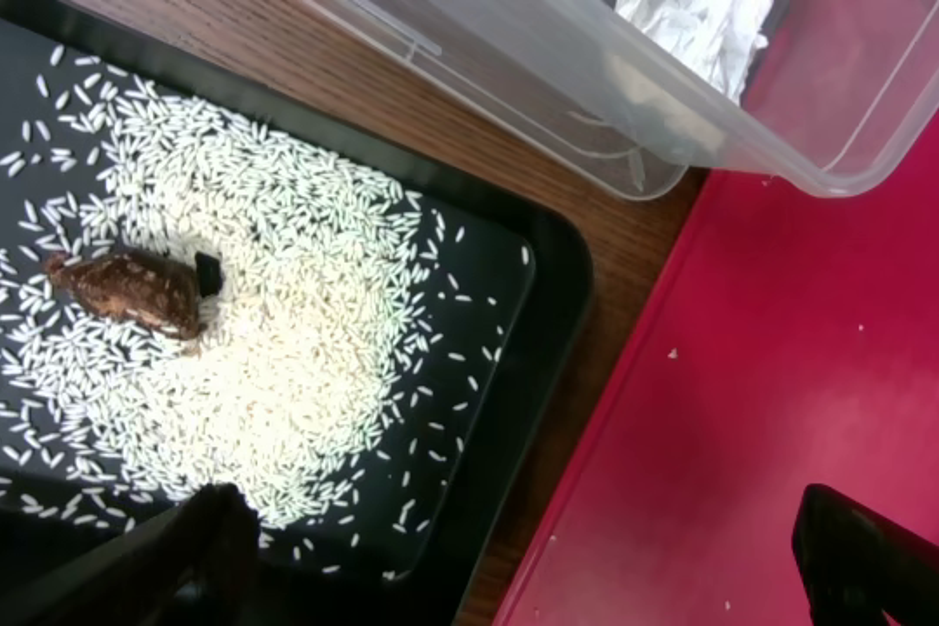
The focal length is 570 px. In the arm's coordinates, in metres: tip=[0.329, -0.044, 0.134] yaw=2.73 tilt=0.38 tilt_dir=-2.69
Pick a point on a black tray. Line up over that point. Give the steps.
Black tray: pixel (25, 546)
Where the gripper would land: (437, 337)
Gap right in the image: about -0.153 m
Gap up in the image: about -0.072 m
Image right, in the arm's axes = (cos(yaw), sin(yaw)) = (cos(2.73), sin(2.73)) = (-0.916, 0.400)
Image up, in the arm's axes = (-sin(yaw), cos(yaw)) = (-0.400, -0.916)
Move = gap right * image right + gap up * image up = -0.153 * (-0.916, 0.400) + (-0.072) * (-0.400, -0.916) = (0.169, 0.005) m
Goal = tip + move = (0.329, -0.044) + (0.169, 0.005) = (0.498, -0.039) m
Distance to move = sqrt(0.169^2 + 0.005^2) = 0.169 m
Already lined up (within 0.02 m)? 0.169 >= 0.02, so no
